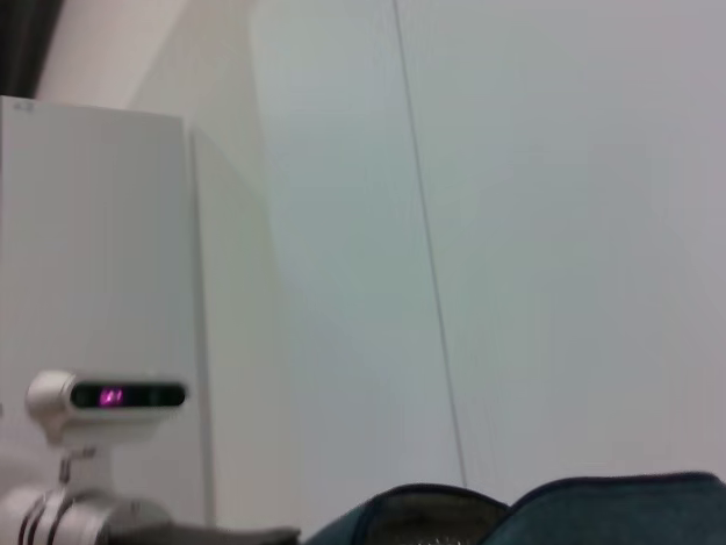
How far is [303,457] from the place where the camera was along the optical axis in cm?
105.1

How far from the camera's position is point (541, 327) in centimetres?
67.7

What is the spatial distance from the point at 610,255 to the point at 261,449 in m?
0.76

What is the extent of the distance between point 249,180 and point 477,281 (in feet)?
2.04

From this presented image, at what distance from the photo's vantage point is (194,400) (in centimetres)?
142.5

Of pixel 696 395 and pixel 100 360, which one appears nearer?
pixel 696 395

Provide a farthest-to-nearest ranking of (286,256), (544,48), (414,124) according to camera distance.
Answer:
(286,256) → (414,124) → (544,48)

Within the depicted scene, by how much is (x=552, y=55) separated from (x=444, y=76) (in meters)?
0.16

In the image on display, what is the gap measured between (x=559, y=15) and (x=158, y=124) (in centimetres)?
104.0

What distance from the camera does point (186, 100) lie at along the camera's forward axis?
151.5 centimetres

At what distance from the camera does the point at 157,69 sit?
5.458ft

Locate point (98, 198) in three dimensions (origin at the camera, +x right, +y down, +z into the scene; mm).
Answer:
(-527, -148, 1418)

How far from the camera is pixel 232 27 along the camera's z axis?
4.261 ft

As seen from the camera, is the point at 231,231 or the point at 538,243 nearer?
the point at 538,243

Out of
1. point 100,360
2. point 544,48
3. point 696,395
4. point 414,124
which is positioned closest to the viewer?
point 696,395

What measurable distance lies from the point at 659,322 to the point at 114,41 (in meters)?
1.77

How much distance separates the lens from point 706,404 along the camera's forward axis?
0.54 meters

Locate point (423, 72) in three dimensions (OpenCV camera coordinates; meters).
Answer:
(0.071, -0.236, 0.834)

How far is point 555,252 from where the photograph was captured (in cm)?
66.6

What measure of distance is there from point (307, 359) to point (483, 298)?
15.19 inches

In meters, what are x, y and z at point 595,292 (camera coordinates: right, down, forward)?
(0.208, 0.018, 0.629)

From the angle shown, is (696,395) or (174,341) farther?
(174,341)

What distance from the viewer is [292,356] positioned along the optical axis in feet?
3.57
